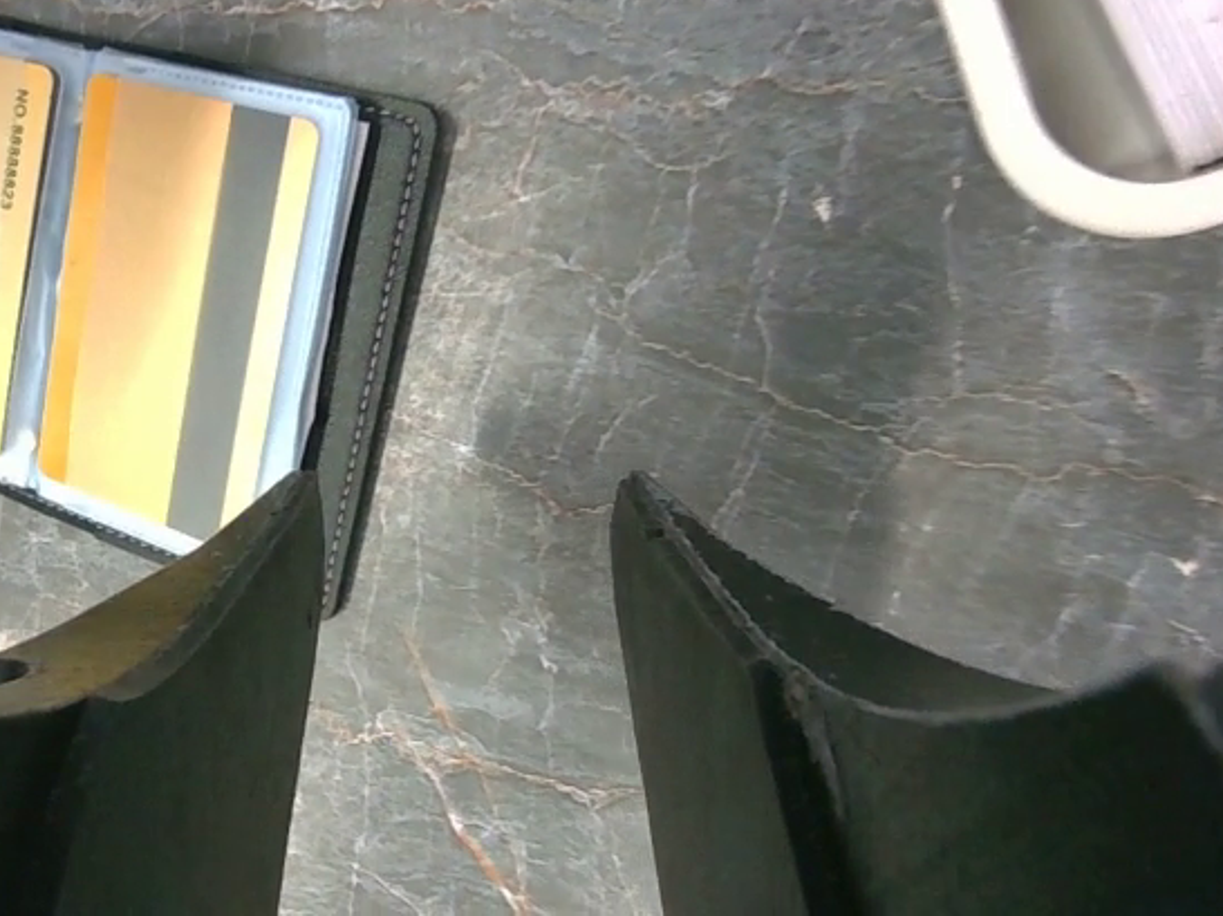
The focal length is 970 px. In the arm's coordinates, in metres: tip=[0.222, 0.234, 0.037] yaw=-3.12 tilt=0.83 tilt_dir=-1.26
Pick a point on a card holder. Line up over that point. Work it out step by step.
Card holder: at (101, 231)
Going straight down, the gripper lands at: (524, 453)
Offset right in the picture ≈ -0.085 m
Offset up in the picture ≈ 0.043 m
Picture right, in the arm's axes = (cos(yaw), sin(yaw)) = (cos(-3.12), sin(-3.12)) = (-1.000, -0.022)
Picture up, in the arm's axes = (-sin(yaw), cos(yaw)) = (0.022, -1.000)
Move = offset right × picture right + offset up × picture up = -0.085 × (-1.000, -0.022) + 0.043 × (0.022, -1.000) = (0.086, -0.041) m
Target = tip + move = (0.222, 0.234) + (0.086, -0.041) = (0.308, 0.193) m
Distance to move = √(0.086² + (-0.041)²) = 0.095 m
Lined up to begin with (within 0.02 m)? 0.095 ≥ 0.02, so no
